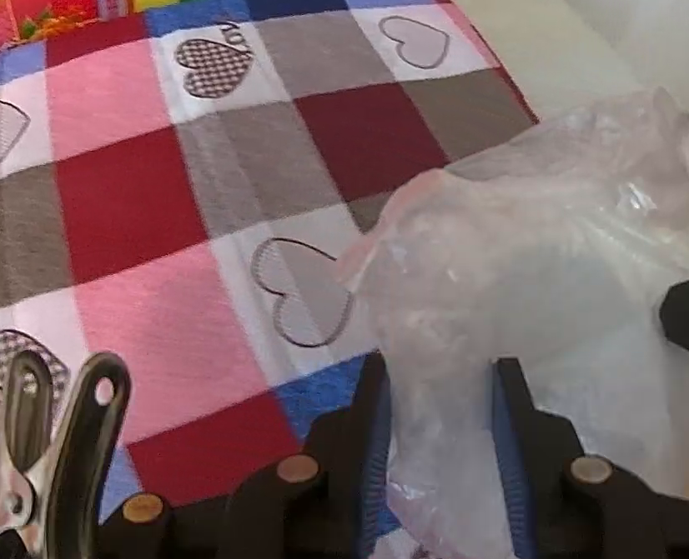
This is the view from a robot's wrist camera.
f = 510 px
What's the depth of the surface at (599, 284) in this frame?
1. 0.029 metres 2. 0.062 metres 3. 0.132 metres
3.
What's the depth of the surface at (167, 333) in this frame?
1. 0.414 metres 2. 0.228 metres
2.
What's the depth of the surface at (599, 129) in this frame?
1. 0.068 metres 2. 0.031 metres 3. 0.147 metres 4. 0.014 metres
3.
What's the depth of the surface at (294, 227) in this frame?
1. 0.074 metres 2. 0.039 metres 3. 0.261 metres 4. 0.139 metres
3.
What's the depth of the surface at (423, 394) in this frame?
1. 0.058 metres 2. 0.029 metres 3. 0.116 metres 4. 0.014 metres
3.
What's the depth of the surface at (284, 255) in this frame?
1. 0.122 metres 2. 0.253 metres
2.
